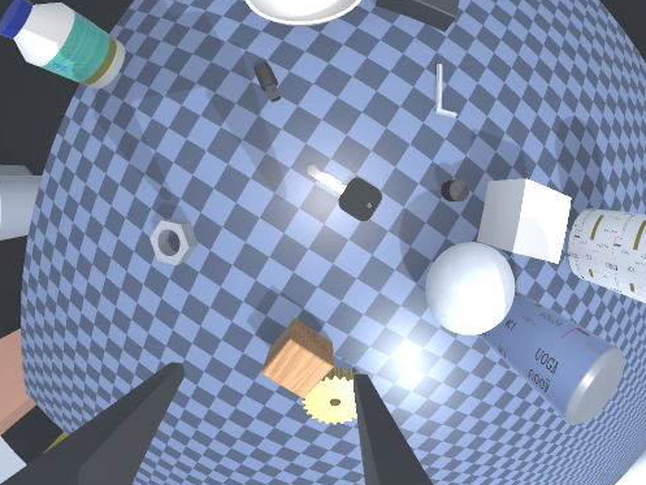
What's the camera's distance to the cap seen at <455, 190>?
7.5 in or so.
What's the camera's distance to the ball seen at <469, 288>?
6.1 in or so.
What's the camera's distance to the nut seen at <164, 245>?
8.1 in or so.
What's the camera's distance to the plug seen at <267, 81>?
7.3 in or so.
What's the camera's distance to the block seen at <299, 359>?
7.4 in or so.
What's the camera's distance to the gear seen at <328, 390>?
8.5 in or so.
